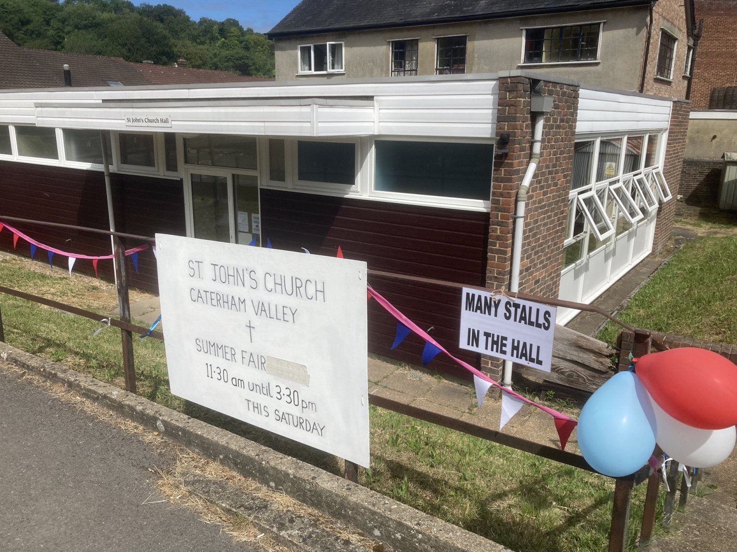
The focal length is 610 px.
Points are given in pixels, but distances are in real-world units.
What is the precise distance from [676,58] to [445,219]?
16845mm

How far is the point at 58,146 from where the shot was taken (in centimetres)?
1113

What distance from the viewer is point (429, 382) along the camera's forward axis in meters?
7.26

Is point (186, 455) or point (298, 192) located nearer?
point (186, 455)

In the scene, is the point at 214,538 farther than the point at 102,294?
No

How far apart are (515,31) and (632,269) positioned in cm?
1046

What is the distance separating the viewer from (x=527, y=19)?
18.9 meters

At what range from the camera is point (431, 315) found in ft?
23.8

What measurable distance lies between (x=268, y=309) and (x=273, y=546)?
127 centimetres

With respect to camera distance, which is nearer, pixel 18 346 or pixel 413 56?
pixel 18 346

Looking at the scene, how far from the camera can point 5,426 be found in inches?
169

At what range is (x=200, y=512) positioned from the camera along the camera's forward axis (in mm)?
3408

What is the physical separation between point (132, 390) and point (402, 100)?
13.6 feet

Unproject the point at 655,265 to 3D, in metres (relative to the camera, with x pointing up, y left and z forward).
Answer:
(0.21, -5.92, 12.57)

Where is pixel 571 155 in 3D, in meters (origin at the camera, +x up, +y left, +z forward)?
(1.49, -2.50, 7.52)

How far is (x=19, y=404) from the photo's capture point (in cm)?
461

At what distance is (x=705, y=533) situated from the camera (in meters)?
3.32

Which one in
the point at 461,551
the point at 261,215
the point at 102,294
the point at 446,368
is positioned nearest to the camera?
the point at 461,551

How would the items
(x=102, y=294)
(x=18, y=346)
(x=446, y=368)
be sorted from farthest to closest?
(x=102, y=294) > (x=446, y=368) > (x=18, y=346)

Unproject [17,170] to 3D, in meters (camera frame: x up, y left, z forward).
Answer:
(2.09, 6.91, 12.03)

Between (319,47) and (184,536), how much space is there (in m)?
23.6

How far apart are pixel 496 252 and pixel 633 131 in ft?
17.4

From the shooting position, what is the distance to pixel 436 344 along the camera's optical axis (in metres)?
3.22
